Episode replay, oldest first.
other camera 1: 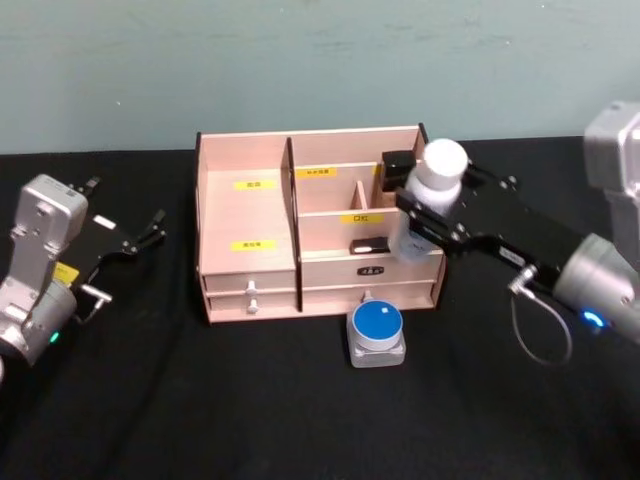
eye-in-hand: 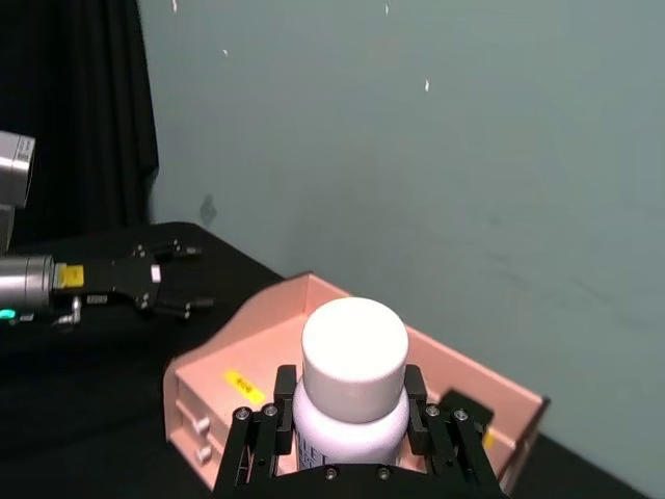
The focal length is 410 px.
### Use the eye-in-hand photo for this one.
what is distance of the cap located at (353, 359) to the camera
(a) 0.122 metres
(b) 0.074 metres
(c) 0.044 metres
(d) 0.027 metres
(a)

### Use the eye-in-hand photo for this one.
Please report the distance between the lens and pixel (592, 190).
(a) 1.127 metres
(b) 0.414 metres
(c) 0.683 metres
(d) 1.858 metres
(b)

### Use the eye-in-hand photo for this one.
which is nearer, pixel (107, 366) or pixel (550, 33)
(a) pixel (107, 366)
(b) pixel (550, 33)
(b)

